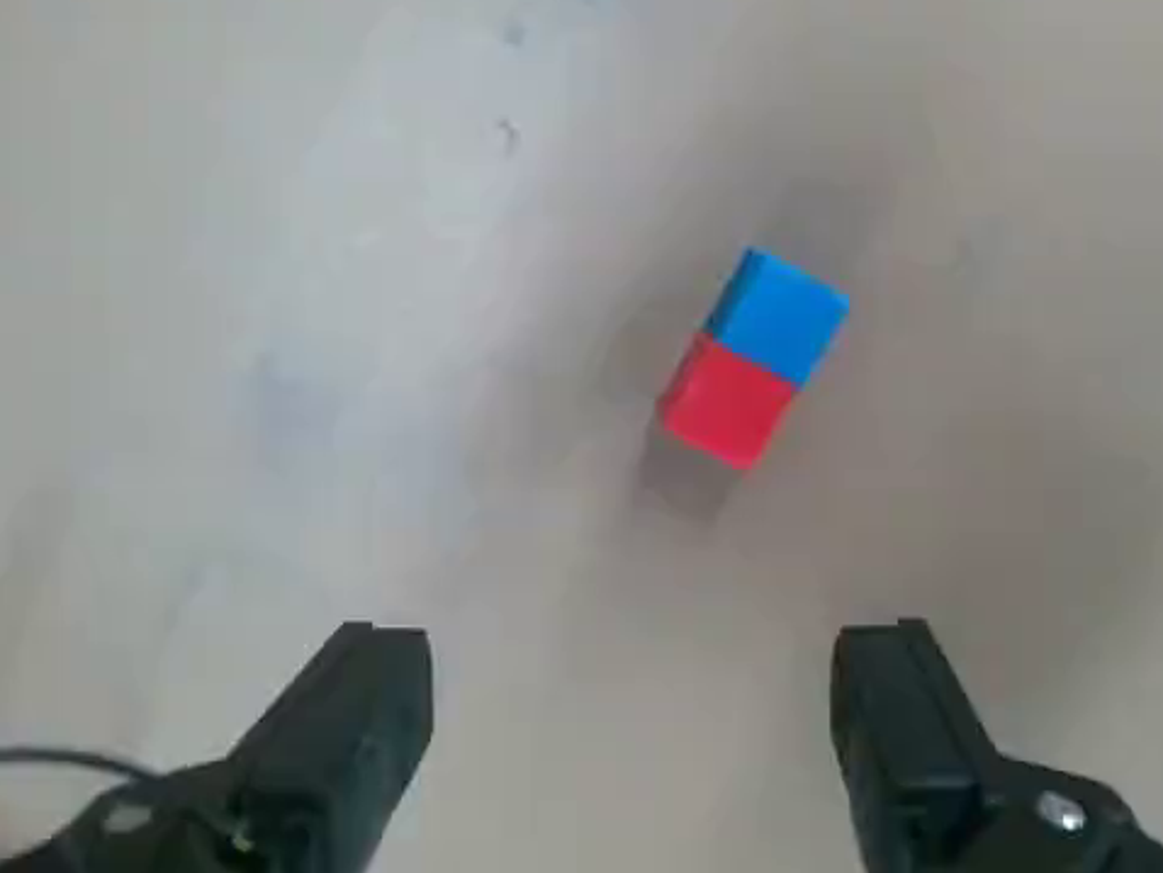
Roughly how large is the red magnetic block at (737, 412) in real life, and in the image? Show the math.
Physical size ~ 3.8 cm
Opposite edges: (676, 376), (772, 432)
Size in pixels = sqrt((772 - 676)**2 + (432 - 376)**2) = 111 px
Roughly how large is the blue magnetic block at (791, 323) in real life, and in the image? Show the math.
Physical size ~ 3.9 cm
Opposite edges: (727, 289), (827, 343)
Size in pixels = sqrt((827 - 727)**2 + (343 - 289)**2) = 114 px
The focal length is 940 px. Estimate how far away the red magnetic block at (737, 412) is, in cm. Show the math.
Depth = focal length * physical size / size in pixels = 940 * 3.8 / 111 = 32.2 cm
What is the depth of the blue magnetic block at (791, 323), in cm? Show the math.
Depth = focal length * physical size / size in pixels = 940 * 3.9 / 114 = 32.2 cm
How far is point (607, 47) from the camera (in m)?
0.332
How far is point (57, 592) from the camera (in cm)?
33.3
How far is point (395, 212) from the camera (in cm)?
33.0
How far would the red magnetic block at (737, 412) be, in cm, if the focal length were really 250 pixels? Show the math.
Depth = focal length * physical size / size in pixels = 250 * 3.8 / 111 = 8.6 cm
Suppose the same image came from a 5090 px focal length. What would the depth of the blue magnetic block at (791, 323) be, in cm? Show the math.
Depth = focal length * physical size / size in pixels = 5090 * 3.9 / 114 = 174.1 cm
